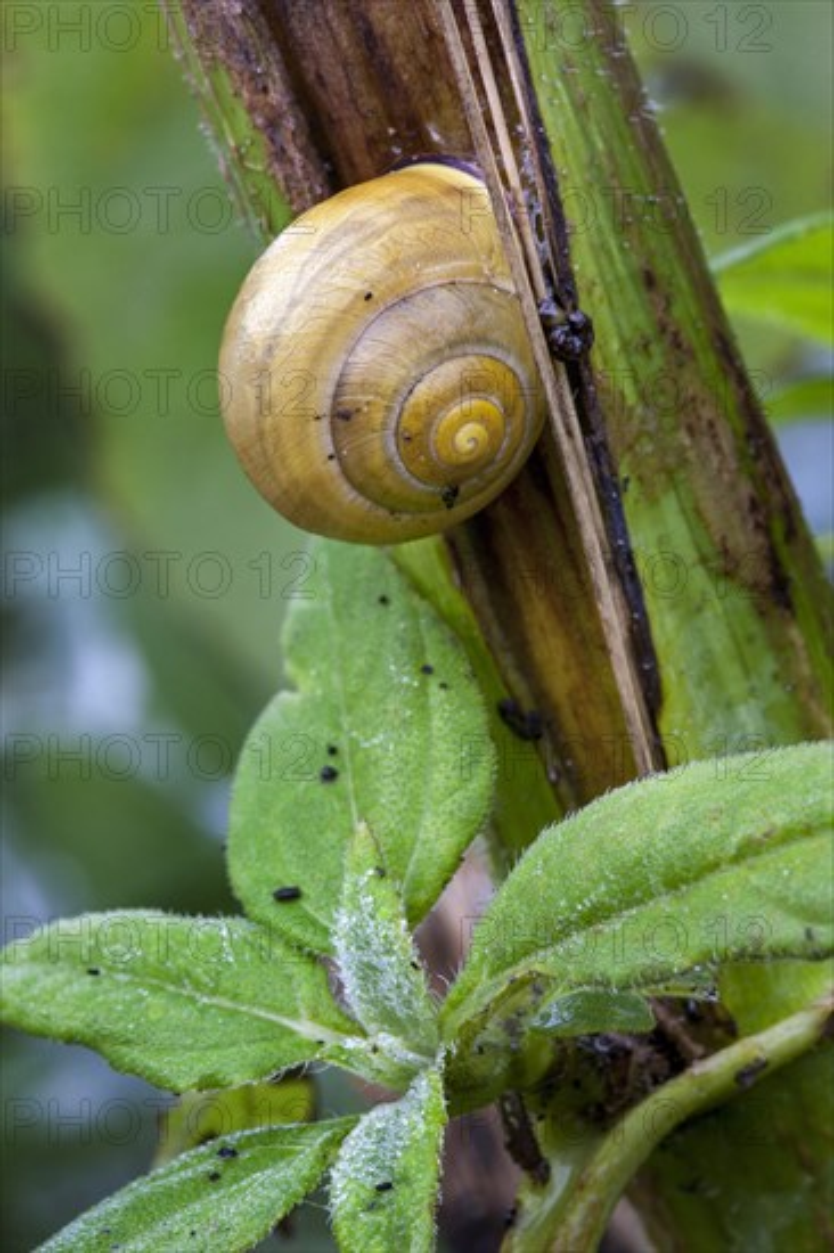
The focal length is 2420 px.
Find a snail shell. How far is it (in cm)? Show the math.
Position in the image: (381, 361)
Endpoints: (354, 538), (418, 165)
Size in the image = √((418 − 354)² + (538 − 165)²) = 378 px
True size ≈ 2.1 cm
Distance from the camera = focal length × true size ÷ size in the image = 2420 × 2.1 ÷ 378 = 13.4 cm
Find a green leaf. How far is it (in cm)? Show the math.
Position in the image: (361, 750)
Endpoints: (320, 951), (393, 563)
Size in the image = √((393 − 320)² + (951 − 563)²) = 395 px
True size ≈ 2.2 cm
Distance from the camera = focal length × true size ÷ size in the image = 2420 × 2.2 ÷ 395 = 13.5 cm
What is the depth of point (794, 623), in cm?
13.2
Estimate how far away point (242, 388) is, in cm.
13.4
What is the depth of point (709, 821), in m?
0.112
